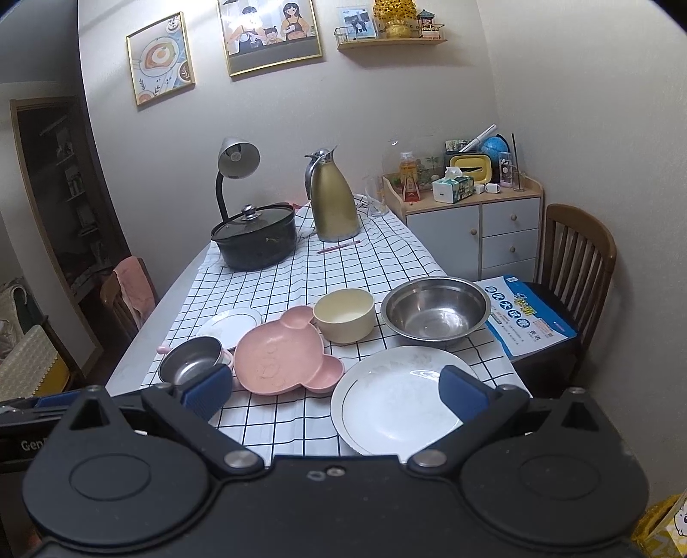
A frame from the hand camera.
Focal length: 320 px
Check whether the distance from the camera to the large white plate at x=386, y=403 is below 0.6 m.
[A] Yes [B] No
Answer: A
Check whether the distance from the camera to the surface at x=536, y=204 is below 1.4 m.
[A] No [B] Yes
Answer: B
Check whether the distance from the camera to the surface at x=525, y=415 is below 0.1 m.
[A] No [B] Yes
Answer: B
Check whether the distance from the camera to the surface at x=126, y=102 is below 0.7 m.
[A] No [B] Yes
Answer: A
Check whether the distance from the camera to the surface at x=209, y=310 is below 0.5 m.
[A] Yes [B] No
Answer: B
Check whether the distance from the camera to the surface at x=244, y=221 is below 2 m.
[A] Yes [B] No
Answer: A
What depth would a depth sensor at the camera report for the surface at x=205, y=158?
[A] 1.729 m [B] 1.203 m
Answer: B
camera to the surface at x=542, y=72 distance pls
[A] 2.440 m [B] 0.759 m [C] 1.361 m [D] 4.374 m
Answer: B
